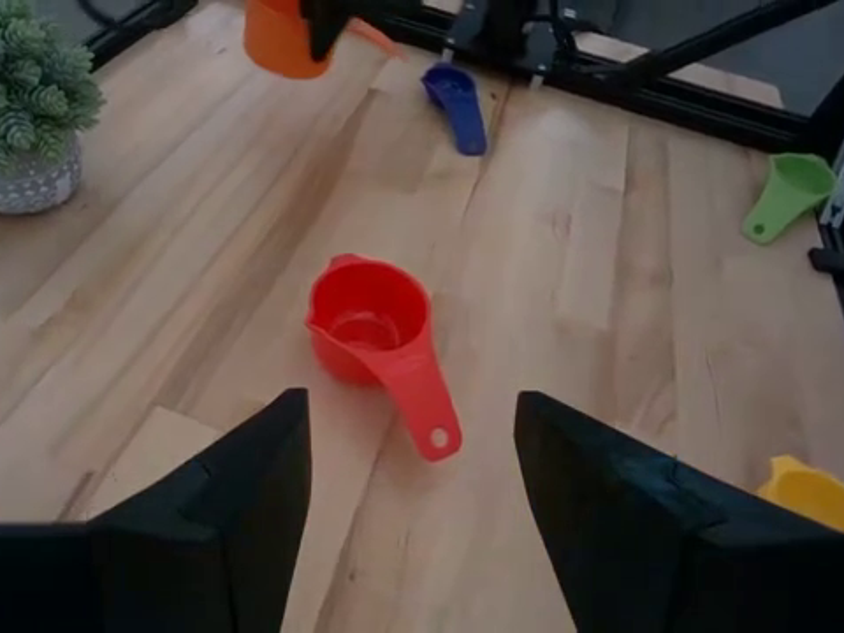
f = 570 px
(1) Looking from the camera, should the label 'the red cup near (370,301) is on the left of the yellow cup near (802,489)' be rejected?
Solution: no
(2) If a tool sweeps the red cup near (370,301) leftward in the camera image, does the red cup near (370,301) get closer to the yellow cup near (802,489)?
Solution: no
